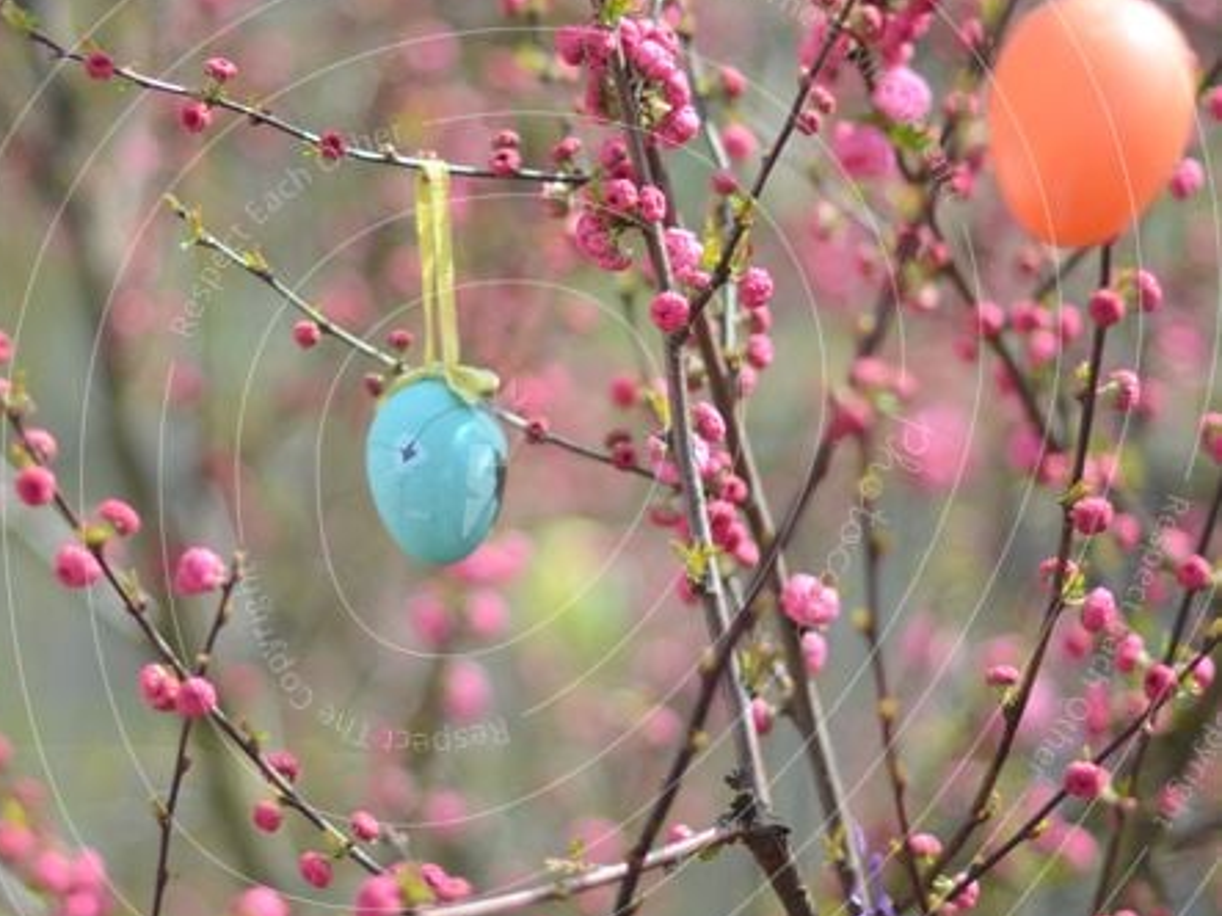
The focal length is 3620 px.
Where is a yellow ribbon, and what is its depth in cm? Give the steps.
Location: (442, 288)
Edge pixels: (426, 155), (467, 401)
Size in the image = sqrt((467 - 426)**2 + (401 - 155)**2) = 249 px
Actual size ~ 5.7 cm
Depth = focal length * actual size / size in the image = 3620 * 5.7 / 249 = 82.9 cm
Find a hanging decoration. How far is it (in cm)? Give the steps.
Location: (437, 415)
Edge pixels: (437, 161), (439, 564)
Size in the image = sqrt((439 - 437)**2 + (564 - 161)**2) = 403 px
Actual size ~ 9.0 cm
Depth = focal length * actual size / size in the image = 3620 * 9.0 / 403 = 80.8 cm
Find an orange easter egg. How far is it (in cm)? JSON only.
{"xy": [1090, 114], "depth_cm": 85.5}
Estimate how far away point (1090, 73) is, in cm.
85.9
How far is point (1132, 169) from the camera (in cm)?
85.8
